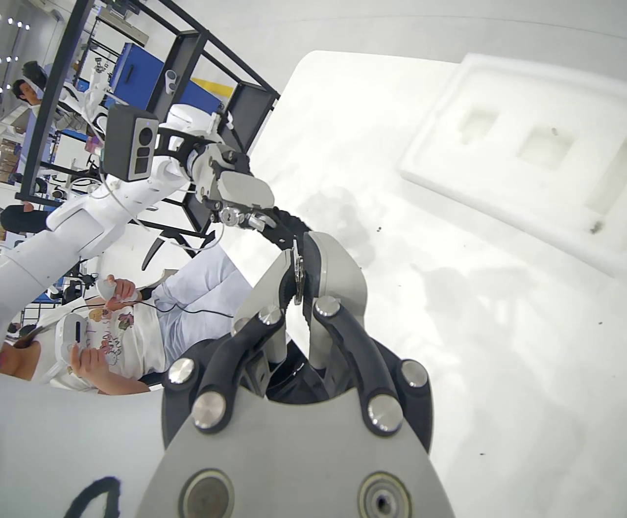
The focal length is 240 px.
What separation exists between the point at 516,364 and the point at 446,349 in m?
0.085

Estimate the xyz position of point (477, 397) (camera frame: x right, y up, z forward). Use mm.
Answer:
(237, -202, 297)

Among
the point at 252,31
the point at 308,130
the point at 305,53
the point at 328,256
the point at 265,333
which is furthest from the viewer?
the point at 252,31

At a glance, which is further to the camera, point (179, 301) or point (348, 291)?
point (179, 301)

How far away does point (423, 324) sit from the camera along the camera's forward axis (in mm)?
355

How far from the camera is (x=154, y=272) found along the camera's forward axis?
250.7 cm

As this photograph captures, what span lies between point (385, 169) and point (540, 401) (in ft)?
1.332

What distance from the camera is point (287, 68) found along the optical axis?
159.4 centimetres

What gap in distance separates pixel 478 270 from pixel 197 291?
2.805 feet

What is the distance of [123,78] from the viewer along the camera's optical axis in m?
1.504

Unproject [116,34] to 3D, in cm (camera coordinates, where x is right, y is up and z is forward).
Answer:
(-338.0, 386.3, 377.5)

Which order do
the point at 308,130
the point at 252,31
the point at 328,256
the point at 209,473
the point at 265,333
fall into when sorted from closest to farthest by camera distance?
the point at 209,473 < the point at 265,333 < the point at 328,256 < the point at 308,130 < the point at 252,31

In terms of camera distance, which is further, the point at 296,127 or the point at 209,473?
the point at 296,127

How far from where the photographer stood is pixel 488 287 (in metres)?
0.309

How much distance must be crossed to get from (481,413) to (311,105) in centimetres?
67.4

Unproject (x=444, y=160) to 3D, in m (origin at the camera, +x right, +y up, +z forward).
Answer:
(0.207, 0.132, 0.334)

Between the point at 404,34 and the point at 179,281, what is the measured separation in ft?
5.172

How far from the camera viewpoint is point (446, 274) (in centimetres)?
34.4

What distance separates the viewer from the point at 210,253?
850 millimetres

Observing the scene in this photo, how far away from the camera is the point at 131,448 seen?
0.305 m

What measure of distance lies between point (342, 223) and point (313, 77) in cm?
39.9

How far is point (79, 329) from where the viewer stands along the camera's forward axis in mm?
683
